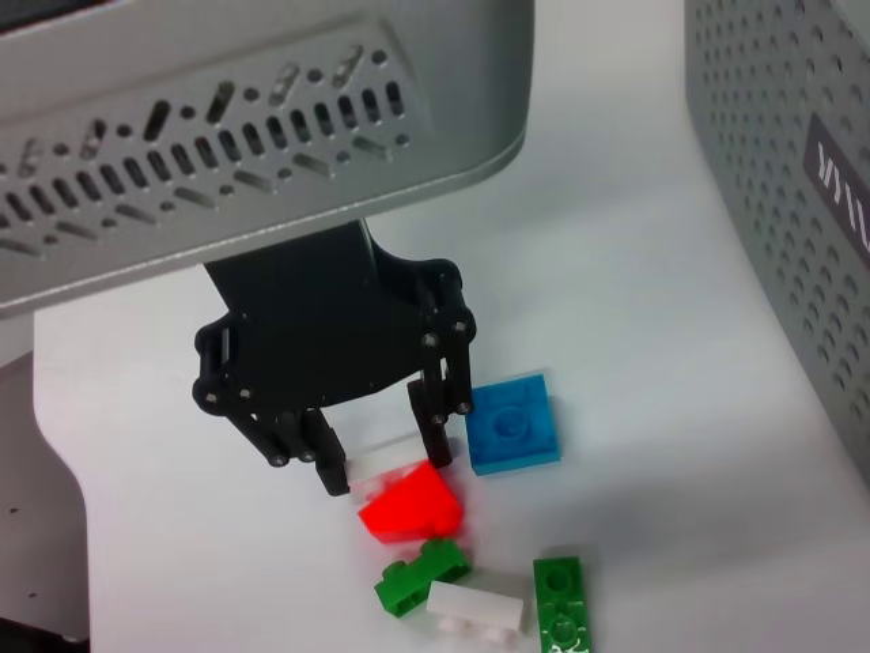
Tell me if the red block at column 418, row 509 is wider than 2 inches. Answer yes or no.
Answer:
No
